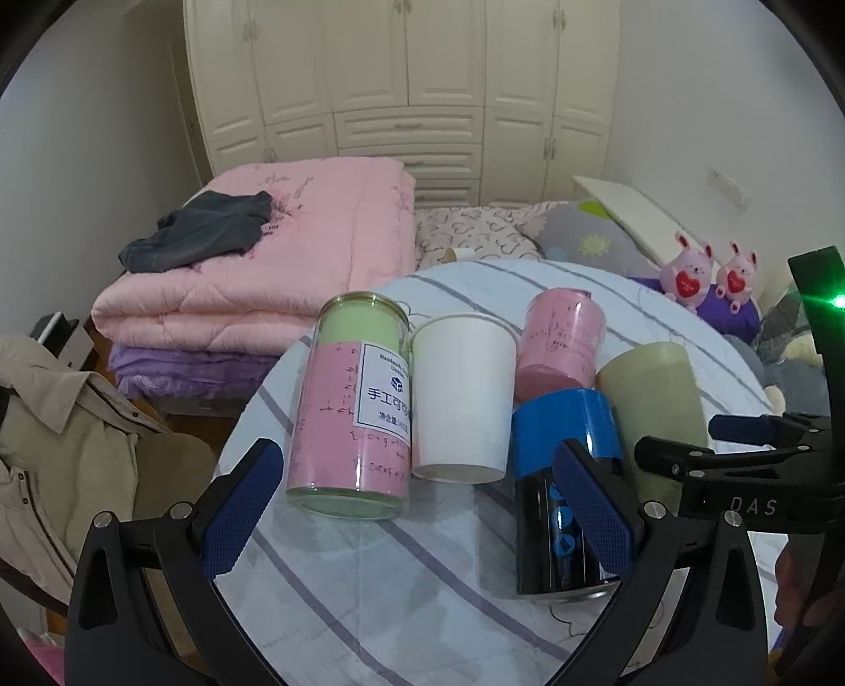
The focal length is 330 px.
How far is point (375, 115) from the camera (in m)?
1.385
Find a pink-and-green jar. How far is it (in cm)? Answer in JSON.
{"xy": [355, 418], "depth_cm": 15.5}
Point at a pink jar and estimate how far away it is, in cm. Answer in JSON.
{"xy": [559, 336], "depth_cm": 19.6}
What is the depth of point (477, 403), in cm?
16.9
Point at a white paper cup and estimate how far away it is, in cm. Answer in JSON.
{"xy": [461, 401], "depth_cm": 16.8}
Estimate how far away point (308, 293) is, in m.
0.626
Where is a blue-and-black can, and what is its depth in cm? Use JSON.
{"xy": [544, 527], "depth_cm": 12.7}
